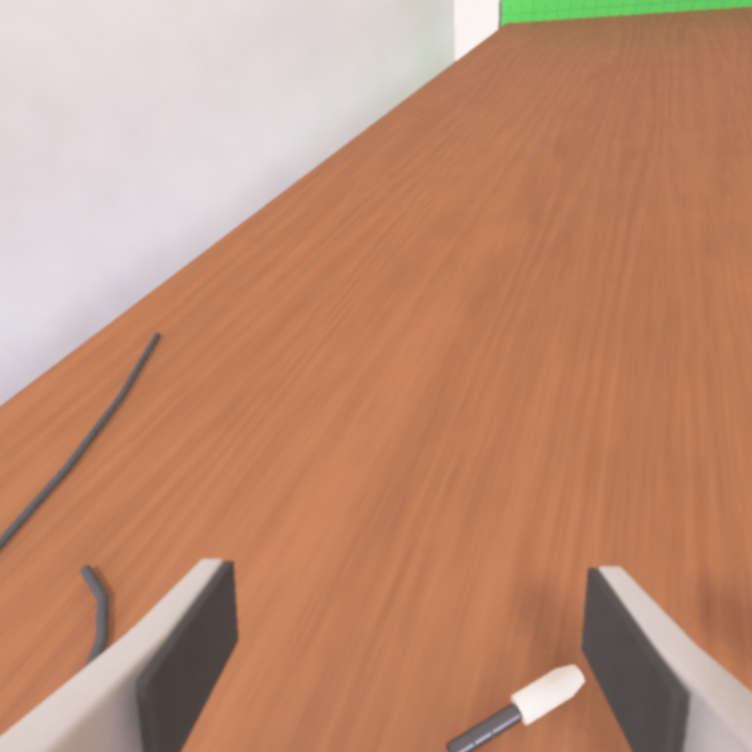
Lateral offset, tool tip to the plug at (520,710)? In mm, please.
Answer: About 41 mm to the right.
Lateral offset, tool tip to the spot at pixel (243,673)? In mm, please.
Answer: About 70 mm to the left.
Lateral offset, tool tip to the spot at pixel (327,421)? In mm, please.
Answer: About 53 mm to the left.
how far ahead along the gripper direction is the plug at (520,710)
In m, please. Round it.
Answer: Around 0.07 m to go.
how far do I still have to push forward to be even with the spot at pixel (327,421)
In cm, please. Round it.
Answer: Looks like 21 cm.
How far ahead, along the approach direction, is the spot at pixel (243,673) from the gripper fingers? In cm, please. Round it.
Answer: 9 cm ahead.
